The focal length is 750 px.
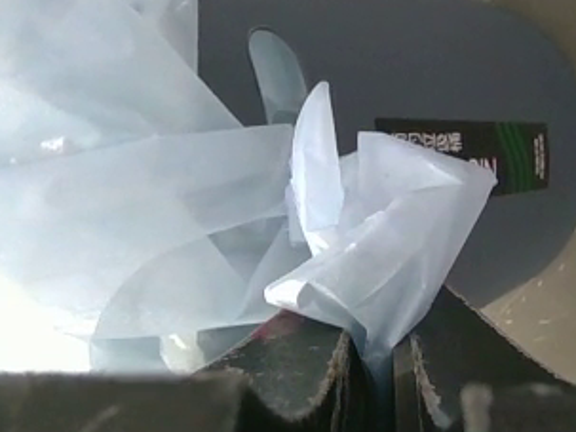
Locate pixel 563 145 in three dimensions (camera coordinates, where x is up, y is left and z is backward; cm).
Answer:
(3.0, -12.0, -31.1)

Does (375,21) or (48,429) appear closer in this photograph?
(48,429)

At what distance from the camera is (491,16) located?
310mm

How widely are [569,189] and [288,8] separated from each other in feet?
0.59

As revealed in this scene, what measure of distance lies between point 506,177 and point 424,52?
0.06 m

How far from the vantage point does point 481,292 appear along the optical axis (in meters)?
0.30

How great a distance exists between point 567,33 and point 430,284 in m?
0.28

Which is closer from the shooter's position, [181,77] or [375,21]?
[181,77]

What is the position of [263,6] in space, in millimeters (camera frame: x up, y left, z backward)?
(54, 6, -192)

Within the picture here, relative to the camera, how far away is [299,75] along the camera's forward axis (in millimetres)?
191

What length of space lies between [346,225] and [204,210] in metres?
0.04

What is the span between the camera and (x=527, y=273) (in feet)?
1.12

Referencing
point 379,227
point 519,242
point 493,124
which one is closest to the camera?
point 379,227

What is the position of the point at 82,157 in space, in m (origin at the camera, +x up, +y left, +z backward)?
(0.011, 0.036, -0.139)

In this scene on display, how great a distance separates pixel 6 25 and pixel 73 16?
12 mm

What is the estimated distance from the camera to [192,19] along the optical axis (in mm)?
162

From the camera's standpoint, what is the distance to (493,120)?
263mm

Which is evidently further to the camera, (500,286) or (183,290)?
(500,286)

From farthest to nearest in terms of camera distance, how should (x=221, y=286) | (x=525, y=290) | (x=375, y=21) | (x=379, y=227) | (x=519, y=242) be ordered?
(x=525, y=290), (x=519, y=242), (x=375, y=21), (x=221, y=286), (x=379, y=227)

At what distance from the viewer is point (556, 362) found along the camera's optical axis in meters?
0.37

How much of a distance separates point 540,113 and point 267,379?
0.25 m

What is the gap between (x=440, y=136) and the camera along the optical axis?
23.2cm

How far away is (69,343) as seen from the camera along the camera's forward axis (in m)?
0.14
